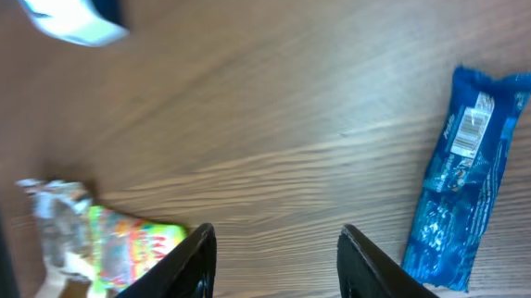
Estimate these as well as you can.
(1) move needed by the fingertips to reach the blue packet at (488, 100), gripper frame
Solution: Right 15.6 cm, up 0.0 cm, forward 13.7 cm
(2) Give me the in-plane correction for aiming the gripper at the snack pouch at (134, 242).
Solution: Left 19.7 cm, down 24.2 cm
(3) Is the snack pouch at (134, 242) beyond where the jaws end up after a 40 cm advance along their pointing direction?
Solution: Nope
